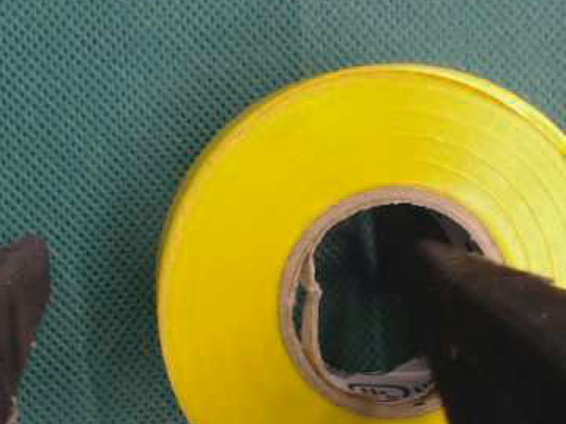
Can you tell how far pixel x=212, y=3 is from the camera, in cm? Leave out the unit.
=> 16.7
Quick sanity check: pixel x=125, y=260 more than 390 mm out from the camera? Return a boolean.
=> false
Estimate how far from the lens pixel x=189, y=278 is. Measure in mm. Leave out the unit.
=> 150
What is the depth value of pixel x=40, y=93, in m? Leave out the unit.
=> 0.163
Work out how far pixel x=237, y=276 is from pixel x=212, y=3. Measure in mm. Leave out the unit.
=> 47
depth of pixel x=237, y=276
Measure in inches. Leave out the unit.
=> 6.0
